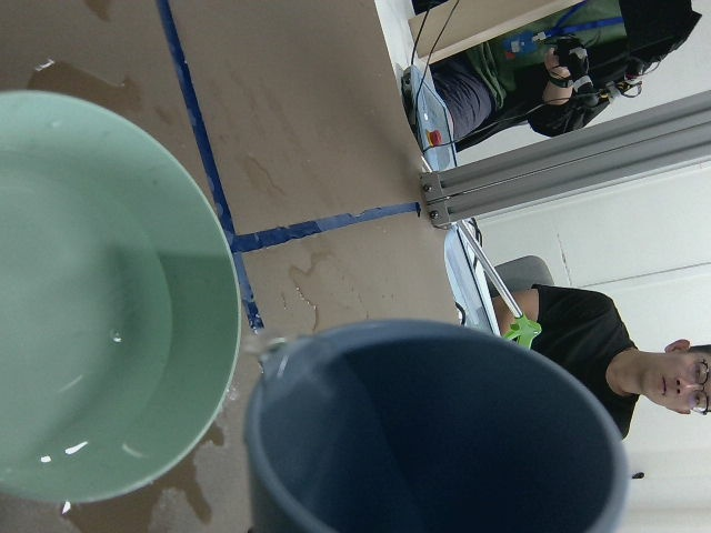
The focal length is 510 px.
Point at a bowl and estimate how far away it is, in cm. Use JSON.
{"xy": [119, 304], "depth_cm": 19.8}
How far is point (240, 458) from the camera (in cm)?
25.1
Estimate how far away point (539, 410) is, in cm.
12.6
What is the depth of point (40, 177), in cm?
17.7
